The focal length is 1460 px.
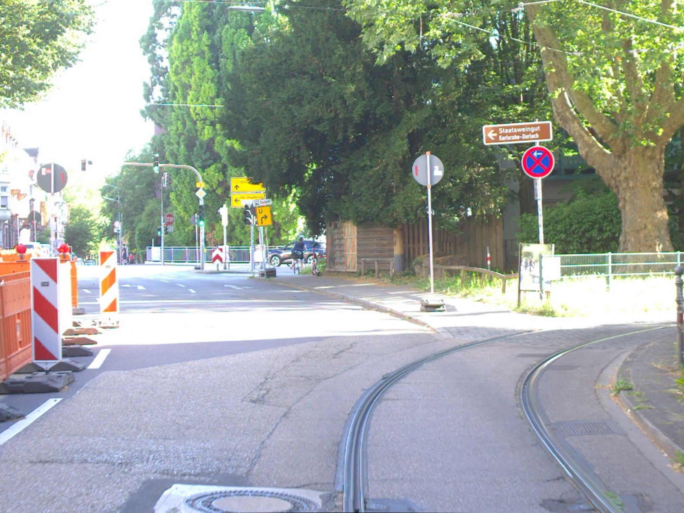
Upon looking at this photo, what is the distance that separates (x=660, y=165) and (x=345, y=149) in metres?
14.0

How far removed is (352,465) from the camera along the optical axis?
33.3 feet

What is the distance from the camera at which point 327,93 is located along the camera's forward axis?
44279 millimetres

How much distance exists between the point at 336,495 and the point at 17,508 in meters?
1.92

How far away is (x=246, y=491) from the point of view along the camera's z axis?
8942 millimetres

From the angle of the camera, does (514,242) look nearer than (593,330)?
No

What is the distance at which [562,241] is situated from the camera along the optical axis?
41.1 meters

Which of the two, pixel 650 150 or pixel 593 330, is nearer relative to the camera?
pixel 593 330

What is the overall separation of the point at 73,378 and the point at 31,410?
1574mm

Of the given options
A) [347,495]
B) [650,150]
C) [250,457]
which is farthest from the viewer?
[650,150]

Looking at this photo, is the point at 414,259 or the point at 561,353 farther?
the point at 414,259

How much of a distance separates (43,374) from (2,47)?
107ft

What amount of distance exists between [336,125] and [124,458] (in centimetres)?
3447

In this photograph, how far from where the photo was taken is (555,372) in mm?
16828

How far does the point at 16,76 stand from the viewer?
153 ft

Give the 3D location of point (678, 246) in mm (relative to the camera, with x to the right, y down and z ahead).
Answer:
(8772, -265, 38195)

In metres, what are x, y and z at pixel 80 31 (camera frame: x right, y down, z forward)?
(-8.67, -7.38, 48.38)

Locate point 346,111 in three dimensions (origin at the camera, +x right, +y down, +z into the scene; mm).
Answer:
(137, -4327, 44084)

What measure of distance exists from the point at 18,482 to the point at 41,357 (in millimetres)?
5192

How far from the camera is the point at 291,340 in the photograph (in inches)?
853

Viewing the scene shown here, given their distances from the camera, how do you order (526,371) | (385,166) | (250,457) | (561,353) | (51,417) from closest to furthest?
(250,457) → (51,417) → (526,371) → (561,353) → (385,166)

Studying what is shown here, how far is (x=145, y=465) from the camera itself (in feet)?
32.5

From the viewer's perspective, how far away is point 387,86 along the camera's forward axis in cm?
4510
